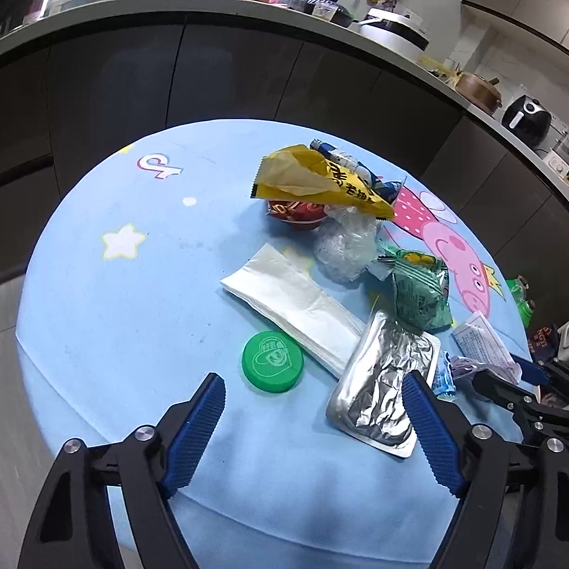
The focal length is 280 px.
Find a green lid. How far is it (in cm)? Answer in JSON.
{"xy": [271, 357], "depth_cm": 16.1}
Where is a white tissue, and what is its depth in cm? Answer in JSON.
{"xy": [268, 282], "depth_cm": 19.1}
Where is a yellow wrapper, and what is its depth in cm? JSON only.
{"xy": [296, 173], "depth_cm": 17.7}
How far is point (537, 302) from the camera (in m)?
1.087
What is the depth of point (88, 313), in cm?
13.4
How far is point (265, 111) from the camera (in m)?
0.686
